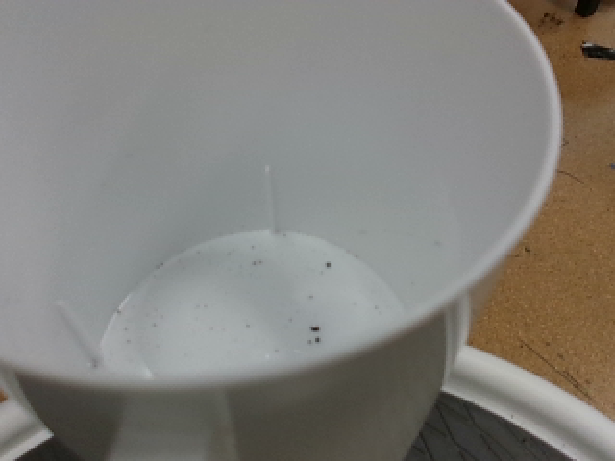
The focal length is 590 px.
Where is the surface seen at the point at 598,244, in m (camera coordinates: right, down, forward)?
(0.240, 0.013, 0.506)

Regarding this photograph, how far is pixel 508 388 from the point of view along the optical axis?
20.2 cm

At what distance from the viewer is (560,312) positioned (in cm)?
45.5

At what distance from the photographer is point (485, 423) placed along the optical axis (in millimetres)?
202

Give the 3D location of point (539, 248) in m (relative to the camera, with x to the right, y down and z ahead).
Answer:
(0.188, 0.016, 0.501)

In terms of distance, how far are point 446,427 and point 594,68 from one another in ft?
2.100

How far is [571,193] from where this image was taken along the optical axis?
0.551 metres

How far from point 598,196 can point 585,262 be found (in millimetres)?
90

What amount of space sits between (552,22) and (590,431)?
0.721 m

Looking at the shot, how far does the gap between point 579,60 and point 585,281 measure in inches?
14.27

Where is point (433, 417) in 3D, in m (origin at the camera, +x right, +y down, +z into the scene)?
(0.040, 0.064, 0.203)

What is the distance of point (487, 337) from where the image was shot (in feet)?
1.433

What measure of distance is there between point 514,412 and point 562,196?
391 millimetres

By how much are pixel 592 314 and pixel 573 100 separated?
0.301m

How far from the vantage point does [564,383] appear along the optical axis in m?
0.412

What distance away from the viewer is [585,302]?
0.462 metres

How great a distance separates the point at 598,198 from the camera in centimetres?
54.7

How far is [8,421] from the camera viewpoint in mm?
186
